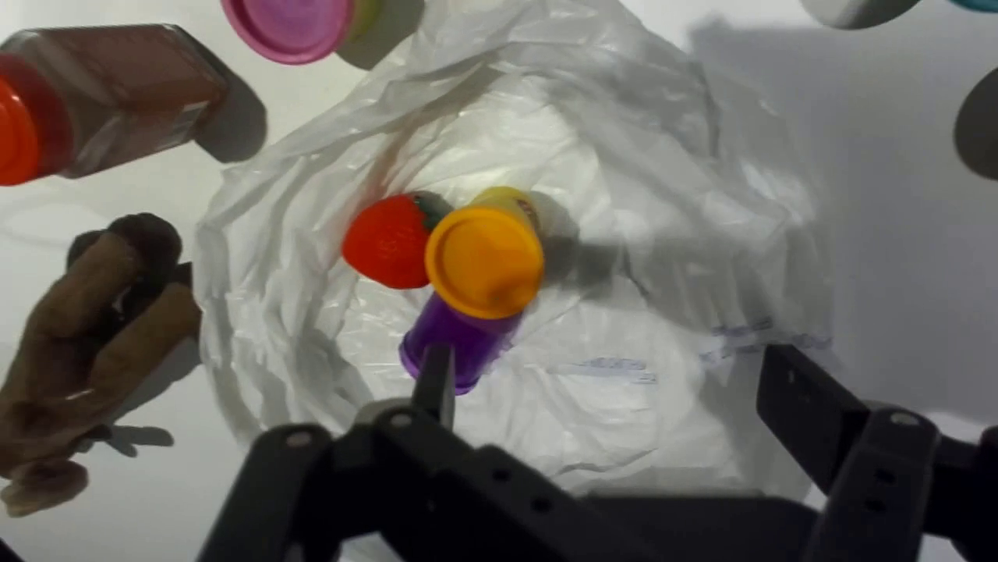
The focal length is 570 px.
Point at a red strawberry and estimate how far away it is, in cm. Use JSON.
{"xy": [388, 242], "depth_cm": 26.4}
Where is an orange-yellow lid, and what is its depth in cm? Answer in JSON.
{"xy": [485, 262], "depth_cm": 24.7}
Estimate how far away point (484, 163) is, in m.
0.274
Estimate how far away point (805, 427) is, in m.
0.136
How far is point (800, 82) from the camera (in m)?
0.241
